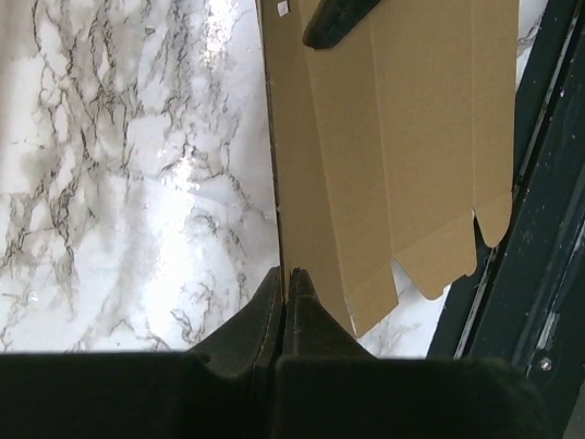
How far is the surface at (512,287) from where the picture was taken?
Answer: Looks like 36.1 cm.
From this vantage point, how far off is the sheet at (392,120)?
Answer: Approximately 29.3 cm.
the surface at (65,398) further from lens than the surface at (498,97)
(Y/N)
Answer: N
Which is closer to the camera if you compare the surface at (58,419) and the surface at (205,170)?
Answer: The nearer one is the surface at (58,419).
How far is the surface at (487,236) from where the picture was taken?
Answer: Close to 34.9 cm.
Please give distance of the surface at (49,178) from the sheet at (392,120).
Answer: Straight line: 24.1 cm.
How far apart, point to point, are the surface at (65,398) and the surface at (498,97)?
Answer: approx 35.6 cm
